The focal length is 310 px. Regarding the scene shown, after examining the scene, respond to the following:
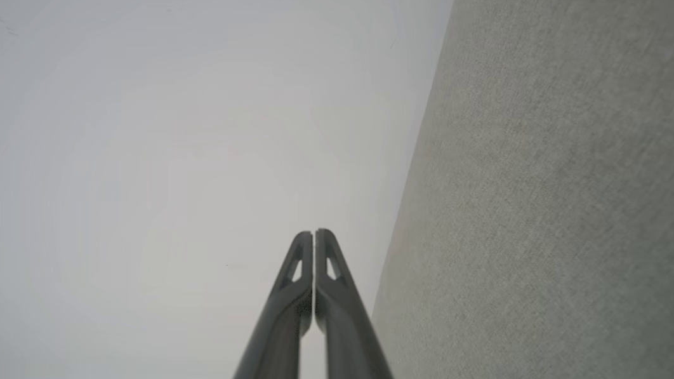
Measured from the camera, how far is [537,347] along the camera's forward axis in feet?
0.603

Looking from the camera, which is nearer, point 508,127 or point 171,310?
point 508,127

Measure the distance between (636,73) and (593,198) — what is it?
0.055 metres

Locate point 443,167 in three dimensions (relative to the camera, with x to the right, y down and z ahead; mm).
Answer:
(103, -22, 312)

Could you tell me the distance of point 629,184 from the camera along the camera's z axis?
13.6 cm

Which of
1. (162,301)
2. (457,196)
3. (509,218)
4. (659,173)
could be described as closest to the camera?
(659,173)

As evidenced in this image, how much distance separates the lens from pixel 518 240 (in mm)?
201

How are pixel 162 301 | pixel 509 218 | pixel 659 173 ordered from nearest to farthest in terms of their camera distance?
pixel 659 173 < pixel 509 218 < pixel 162 301

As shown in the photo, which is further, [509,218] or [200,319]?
[200,319]

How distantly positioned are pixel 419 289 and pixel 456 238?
10.7 cm

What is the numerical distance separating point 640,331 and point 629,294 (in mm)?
14

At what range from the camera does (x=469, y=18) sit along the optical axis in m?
0.280

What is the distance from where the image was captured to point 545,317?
7.06 inches

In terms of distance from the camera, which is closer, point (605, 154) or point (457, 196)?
point (605, 154)

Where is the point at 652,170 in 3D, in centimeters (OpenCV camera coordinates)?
(12.2, -0.7, 12.7)

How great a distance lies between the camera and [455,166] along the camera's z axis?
0.286 meters

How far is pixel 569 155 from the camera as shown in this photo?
6.51 inches

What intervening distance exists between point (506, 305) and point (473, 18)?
0.229 m

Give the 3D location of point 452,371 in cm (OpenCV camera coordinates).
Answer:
(9.9, 15.6, 27.7)

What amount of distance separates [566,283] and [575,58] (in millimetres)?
113

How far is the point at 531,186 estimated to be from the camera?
0.190 m

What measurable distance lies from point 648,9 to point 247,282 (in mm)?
669

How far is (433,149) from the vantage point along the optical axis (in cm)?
34.4
